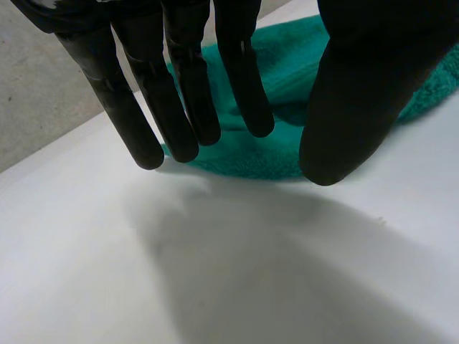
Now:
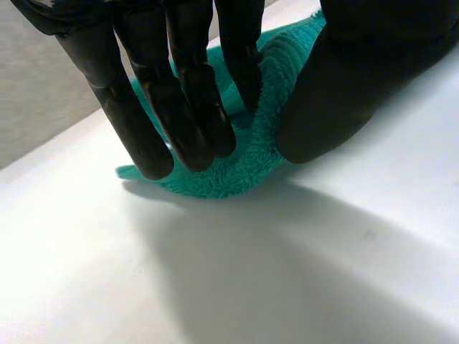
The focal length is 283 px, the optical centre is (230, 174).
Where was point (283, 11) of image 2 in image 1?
[297, 12]
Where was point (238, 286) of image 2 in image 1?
[248, 277]
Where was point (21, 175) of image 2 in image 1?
[37, 168]
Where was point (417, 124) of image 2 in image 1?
[430, 123]
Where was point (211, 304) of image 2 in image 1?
[222, 293]
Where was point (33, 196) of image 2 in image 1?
[49, 187]
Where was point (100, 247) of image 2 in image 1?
[113, 237]
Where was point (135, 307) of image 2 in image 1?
[147, 294]
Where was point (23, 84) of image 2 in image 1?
[41, 79]
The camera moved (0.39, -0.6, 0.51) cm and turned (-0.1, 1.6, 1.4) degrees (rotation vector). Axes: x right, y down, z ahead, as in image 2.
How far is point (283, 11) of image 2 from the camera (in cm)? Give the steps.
Match in image 1: (297, 12)
Lens distortion: small
With the camera's turn undone = (297, 12) rotated by (0.1, -1.6, -1.4) degrees = (285, 11)
Parallax in x = 285 - 283 = 2 px, too small to triangulate
Depth by eye: about 68.0 cm
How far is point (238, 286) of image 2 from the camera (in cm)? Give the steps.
Match in image 1: (248, 277)
Lens distortion: small
With the camera's turn undone = (248, 277) rotated by (0.1, -1.6, -1.4) degrees = (243, 276)
Parallax in y = 276 - 286 = -10 px
Pixels from centre = 276 - 174 = 102 px
Depth = (focal length * move down - pixels from centre * move ahead) / parallax = (283 * (-0.6) - 102 * 0.51) / (-10) = (-169.8 - 52.02) / (-10) = -221.82 / (-10) = 22.2 cm
